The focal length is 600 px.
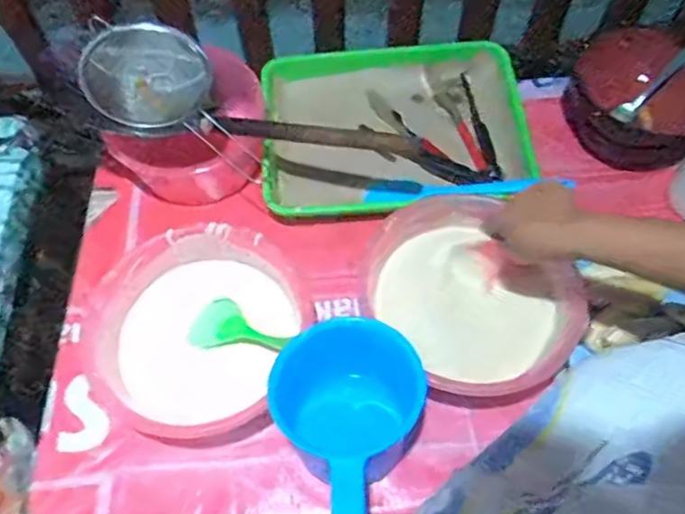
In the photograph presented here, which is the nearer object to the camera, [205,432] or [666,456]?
[666,456]

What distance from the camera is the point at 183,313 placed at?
695 mm

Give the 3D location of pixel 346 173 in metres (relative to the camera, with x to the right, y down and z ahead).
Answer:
(0.005, -0.114, 0.814)

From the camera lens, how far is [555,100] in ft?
2.693

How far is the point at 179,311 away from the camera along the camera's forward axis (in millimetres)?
694

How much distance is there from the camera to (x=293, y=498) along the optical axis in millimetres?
611

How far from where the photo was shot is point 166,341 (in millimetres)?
684

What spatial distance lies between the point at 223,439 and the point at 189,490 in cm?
6.0

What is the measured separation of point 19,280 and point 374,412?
550 millimetres

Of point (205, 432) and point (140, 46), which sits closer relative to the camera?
point (205, 432)

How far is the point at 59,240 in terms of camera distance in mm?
924

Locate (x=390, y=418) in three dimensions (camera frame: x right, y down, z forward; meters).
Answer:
(0.043, 0.146, 0.541)

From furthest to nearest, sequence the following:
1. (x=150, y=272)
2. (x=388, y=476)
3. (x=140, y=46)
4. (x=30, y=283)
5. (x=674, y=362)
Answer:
(x=30, y=283), (x=140, y=46), (x=150, y=272), (x=388, y=476), (x=674, y=362)

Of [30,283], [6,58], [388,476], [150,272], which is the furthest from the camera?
[6,58]

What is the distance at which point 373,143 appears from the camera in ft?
2.188

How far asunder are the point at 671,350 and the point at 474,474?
0.418 feet

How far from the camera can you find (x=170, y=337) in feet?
2.251

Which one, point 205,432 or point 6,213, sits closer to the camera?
point 205,432

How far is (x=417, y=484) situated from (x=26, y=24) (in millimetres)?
1252

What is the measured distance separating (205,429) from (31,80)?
1.090m

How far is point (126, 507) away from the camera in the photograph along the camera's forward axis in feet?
2.020

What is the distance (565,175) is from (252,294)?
0.463 metres

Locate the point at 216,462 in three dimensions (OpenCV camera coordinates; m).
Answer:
(-0.133, 0.218, 0.635)
